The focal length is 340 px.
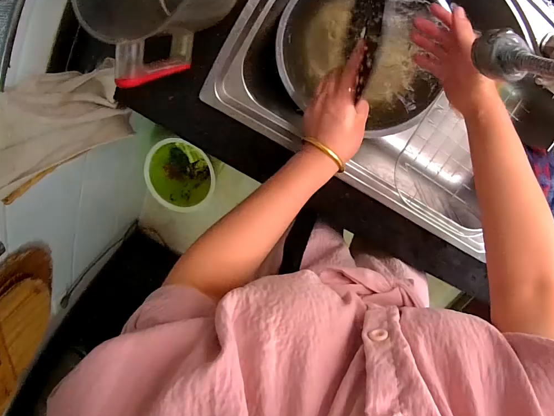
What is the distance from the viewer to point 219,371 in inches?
6.98

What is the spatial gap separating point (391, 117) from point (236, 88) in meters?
0.270

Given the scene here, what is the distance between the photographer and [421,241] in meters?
0.557

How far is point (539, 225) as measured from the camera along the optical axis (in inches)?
10.23

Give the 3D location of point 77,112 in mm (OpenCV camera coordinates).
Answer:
(-310, -137, 443)

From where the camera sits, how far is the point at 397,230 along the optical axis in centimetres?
56.2

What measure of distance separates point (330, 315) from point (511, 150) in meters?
0.249

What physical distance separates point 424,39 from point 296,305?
1.225ft

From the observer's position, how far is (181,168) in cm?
120.2

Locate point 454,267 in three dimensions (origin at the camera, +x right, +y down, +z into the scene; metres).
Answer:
(0.320, 0.113, 0.557)

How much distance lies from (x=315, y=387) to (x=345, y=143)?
279mm

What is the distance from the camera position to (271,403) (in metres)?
0.182

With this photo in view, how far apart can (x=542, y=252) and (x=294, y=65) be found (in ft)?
1.515

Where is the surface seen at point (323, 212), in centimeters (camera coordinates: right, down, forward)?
(8.1, 0.7, 59.2)

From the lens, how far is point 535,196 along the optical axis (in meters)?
0.271

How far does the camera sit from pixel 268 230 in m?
0.381

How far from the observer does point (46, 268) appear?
66.7 centimetres
